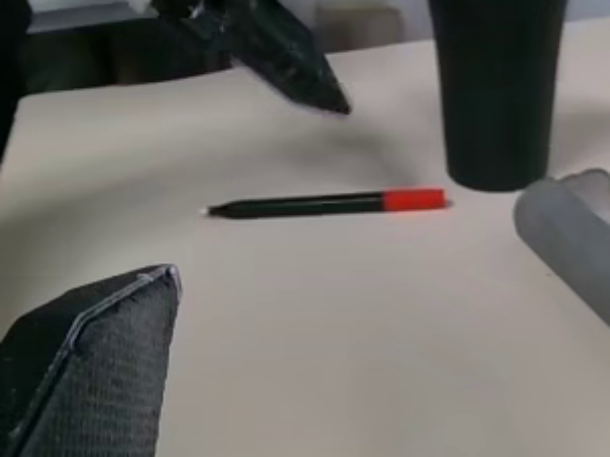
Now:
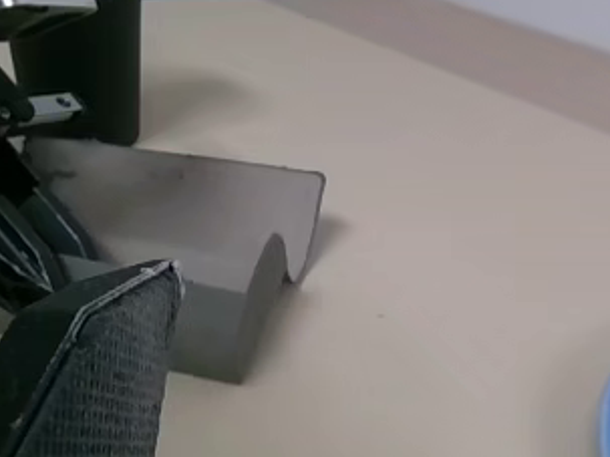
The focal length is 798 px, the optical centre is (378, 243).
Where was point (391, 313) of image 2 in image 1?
out of view
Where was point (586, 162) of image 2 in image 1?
out of view
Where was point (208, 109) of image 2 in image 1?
[608, 144]
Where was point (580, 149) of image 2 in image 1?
out of view
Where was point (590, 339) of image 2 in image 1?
out of view
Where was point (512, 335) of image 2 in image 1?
out of view
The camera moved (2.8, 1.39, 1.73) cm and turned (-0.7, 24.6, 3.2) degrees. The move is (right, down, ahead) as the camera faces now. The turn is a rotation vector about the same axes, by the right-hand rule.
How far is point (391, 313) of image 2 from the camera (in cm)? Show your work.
Same point in image 1: out of view, so can't triangulate
Depth ≈ 32.3 cm
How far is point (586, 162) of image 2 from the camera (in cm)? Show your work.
Same point in image 1: out of view, so can't triangulate
Depth ≈ 50.1 cm
